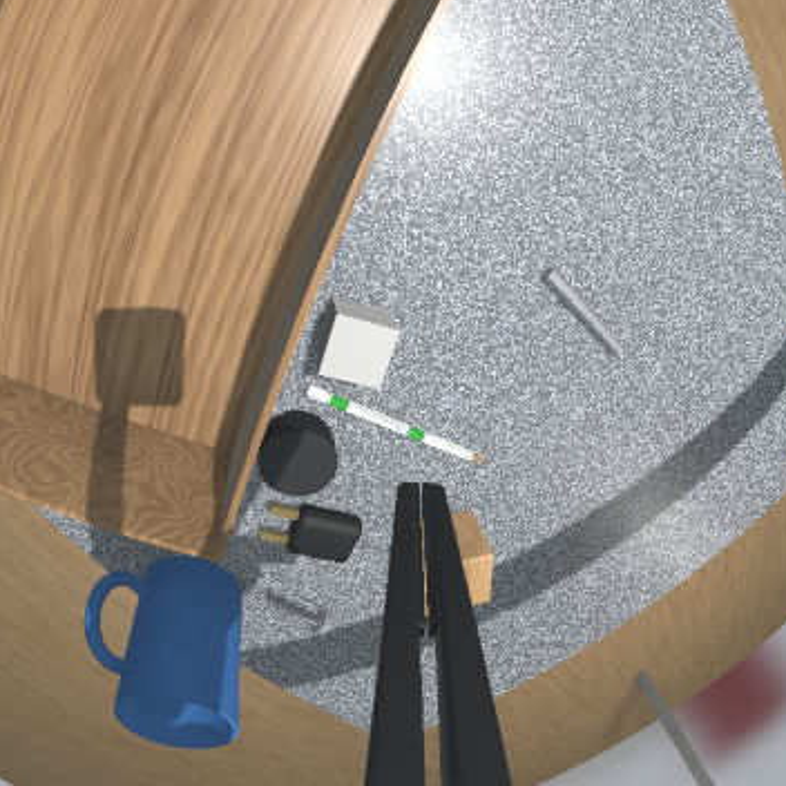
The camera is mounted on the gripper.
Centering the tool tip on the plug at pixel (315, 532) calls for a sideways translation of 5 cm left.
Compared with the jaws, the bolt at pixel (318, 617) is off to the left.
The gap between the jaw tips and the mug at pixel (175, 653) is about 21 cm.
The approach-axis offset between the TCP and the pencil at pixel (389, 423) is 13 cm.
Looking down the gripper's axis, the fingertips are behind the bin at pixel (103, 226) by 12 cm.
